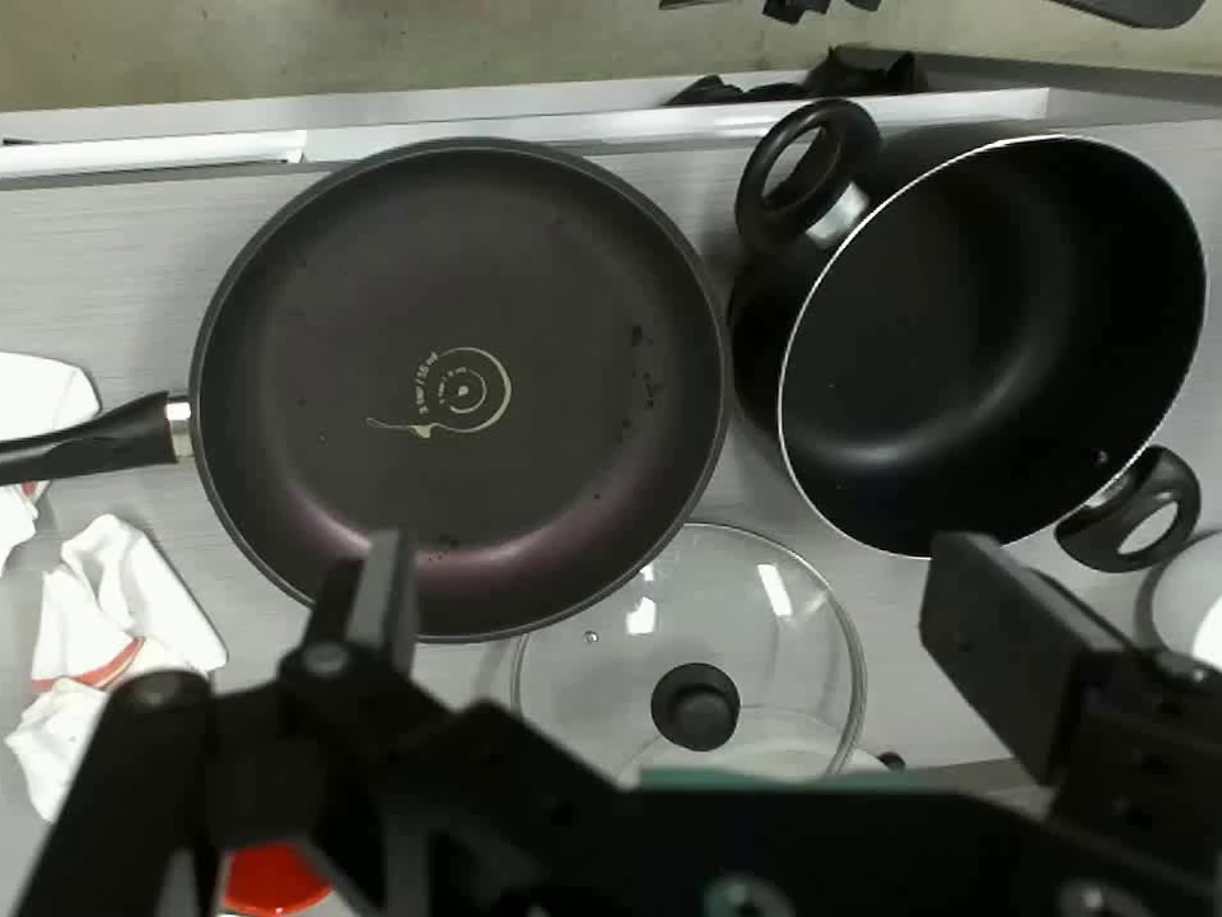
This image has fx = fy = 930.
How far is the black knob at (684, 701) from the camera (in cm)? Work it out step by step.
Real size: about 5.7 cm
Edge pixels: (653, 691), (736, 719)
Size in pixels = sqrt((736 - 653)^2 + (719 - 691)^2) = 88 px
Distance from the camera = focal length * real size / size in pixels = 930 * 5.7 / 88 = 60.2 cm
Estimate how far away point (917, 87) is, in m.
1.135
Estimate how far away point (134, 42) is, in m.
1.280
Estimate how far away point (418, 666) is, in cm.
66.6
